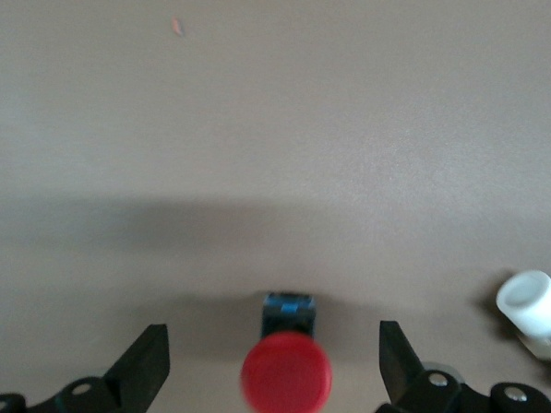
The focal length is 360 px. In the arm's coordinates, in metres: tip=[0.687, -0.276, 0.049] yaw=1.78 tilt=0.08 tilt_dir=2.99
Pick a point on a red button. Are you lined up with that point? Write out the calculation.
Red button: at (286, 376)
Where the gripper would land: (275, 330)
Error right in the picture ≈ 0.005 m
Error up in the picture ≈ -0.014 m
Picture right, in the arm's axes = (cos(yaw), sin(yaw)) = (cos(1.78), sin(1.78)) = (-0.208, 0.978)
Picture up, in the arm's axes = (-sin(yaw), cos(yaw)) = (-0.978, -0.208)
Move = error right · picture right + error up · picture up = 0.005 · (-0.208, 0.978) + (-0.014) · (-0.978, -0.208) = (0.013, 0.008) m
Target = tip + move = (0.687, -0.276) + (0.013, 0.008) = (0.700, -0.268) m
Length of the move = √(0.013² + 0.008²) = 0.015 m
Lined up (within 0.02 m)? 0.015 < 0.02, so yes
